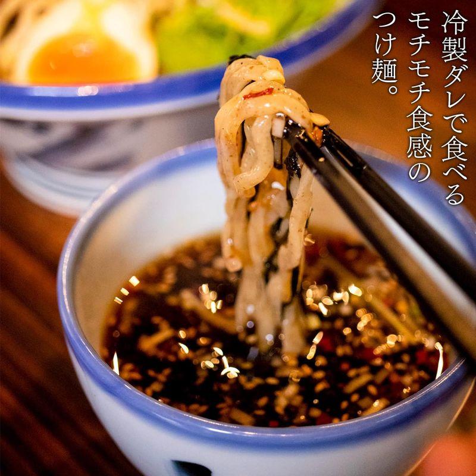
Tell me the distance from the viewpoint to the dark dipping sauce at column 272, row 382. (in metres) 0.223 metres
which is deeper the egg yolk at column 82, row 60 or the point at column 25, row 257 the egg yolk at column 82, row 60
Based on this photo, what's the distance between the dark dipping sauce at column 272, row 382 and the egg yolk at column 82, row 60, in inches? 6.8 inches
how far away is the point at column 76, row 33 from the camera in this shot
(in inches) 14.0 inches
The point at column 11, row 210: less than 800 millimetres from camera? yes
